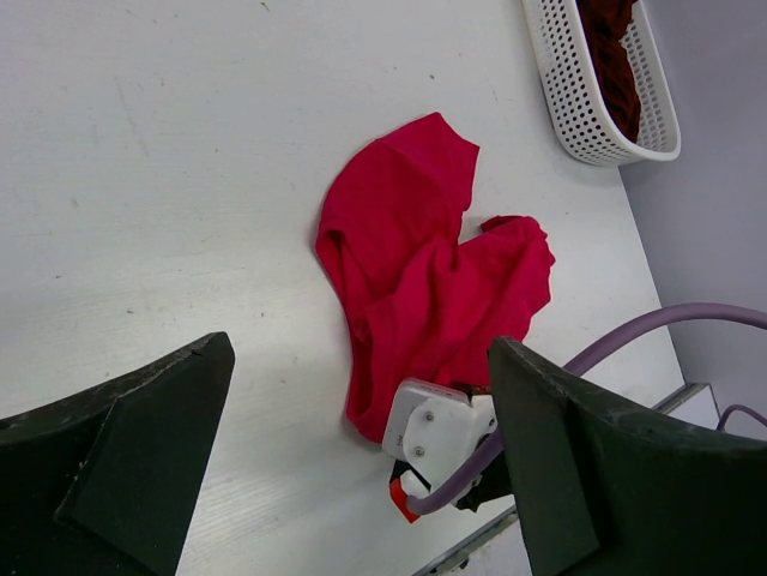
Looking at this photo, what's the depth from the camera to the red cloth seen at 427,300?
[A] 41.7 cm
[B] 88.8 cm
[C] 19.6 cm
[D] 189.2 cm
A
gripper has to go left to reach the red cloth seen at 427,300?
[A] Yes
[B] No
B
